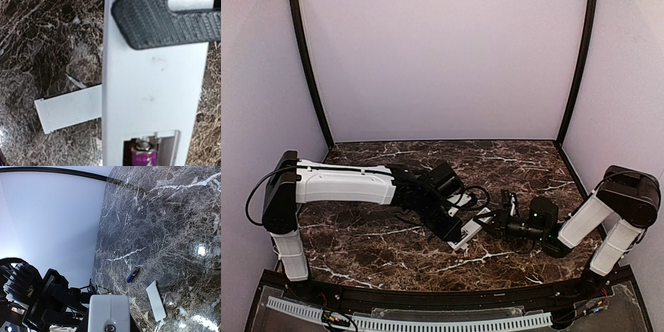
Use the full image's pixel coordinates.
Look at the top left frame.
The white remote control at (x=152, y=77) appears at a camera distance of 71 mm.
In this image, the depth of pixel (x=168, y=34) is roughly 60 mm.
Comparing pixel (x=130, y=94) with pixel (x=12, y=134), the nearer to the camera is pixel (x=130, y=94).
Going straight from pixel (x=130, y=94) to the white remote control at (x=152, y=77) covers 9 mm.
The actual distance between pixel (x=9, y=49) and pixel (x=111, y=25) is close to 119 mm.
